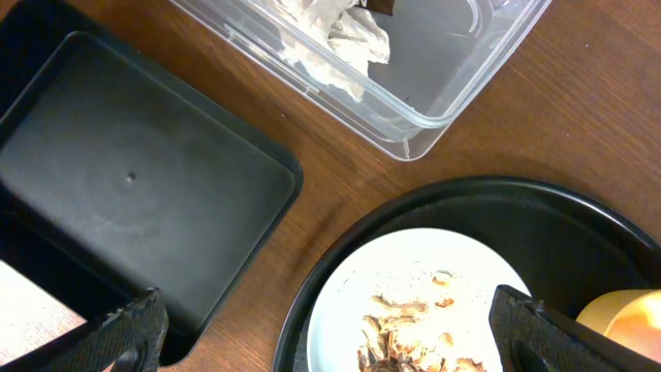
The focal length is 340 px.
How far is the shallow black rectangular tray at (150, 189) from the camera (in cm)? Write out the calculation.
Real size ≈ 19.5 cm
Opposite edges: (36, 281), (172, 75)
Apparent size = √((172 − 36)² + (281 − 75)²) = 247 px
Depth = focal length × real size / apparent size = 340 × 19.5 / 247 = 26.8 cm
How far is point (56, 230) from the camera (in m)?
0.290
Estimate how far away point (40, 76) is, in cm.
30.2
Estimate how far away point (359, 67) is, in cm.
29.4
